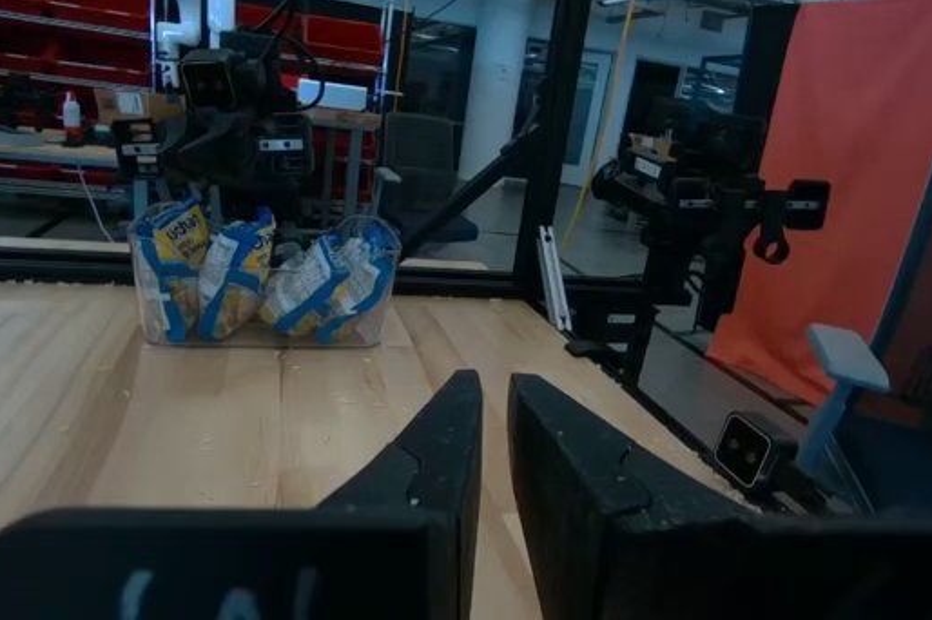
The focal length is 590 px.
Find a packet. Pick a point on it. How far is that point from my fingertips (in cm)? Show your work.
Where the fingertips would meet: at (504, 402), depth ~ 11.0 cm
Packet: at (234, 274), depth ~ 54.2 cm
Forward = object depth - fingertip depth = 54.2 - 11.0 = 43.2 cm
Right of the fingertips ~ -20.9 cm
Down from the fingertips ~ -4.2 cm
Straight-line distance = sqrt(forward**2 + right**2 + down**2) = sqrt(43.2**2 + (-20.9)**2 + (-4.2)**2) = 48.2 cm
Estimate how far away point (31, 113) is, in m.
2.866
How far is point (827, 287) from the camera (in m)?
2.419
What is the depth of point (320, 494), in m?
0.384
